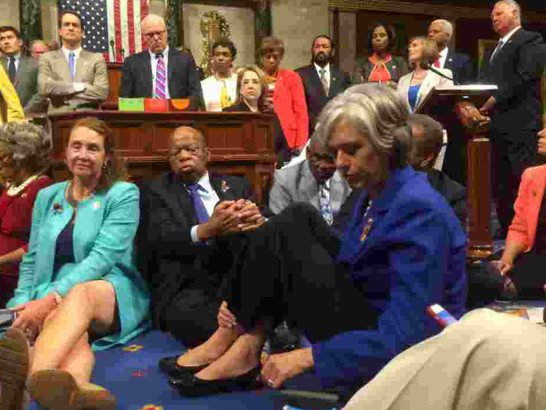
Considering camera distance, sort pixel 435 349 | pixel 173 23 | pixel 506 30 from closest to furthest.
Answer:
pixel 435 349 < pixel 506 30 < pixel 173 23

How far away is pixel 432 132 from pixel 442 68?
2257 millimetres

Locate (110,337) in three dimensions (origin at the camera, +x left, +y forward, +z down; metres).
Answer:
(0.65, 2.67, 0.53)

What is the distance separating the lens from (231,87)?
4860mm

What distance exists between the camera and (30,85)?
5.40 m

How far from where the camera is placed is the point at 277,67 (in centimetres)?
504

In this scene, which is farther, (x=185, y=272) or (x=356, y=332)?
(x=185, y=272)

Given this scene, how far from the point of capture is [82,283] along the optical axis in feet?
7.98

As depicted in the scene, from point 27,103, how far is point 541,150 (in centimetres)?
388

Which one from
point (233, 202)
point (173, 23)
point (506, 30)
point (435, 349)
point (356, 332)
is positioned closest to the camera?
point (435, 349)

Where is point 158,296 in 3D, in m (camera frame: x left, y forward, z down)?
(0.49, 2.85, 0.39)

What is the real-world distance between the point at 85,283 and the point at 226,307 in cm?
61

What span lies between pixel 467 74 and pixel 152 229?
3322mm

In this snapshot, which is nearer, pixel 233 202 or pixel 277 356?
pixel 277 356

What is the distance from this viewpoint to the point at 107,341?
2.66 meters

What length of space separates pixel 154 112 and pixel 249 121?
64 centimetres

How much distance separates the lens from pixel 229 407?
2.03 m

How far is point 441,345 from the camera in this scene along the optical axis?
811mm

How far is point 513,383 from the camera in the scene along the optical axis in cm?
75

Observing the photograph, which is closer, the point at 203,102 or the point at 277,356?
the point at 277,356

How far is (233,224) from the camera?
8.47 feet

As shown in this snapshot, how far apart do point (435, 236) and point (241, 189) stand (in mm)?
1641

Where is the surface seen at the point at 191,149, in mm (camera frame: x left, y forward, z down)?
(359, 2943, -247)
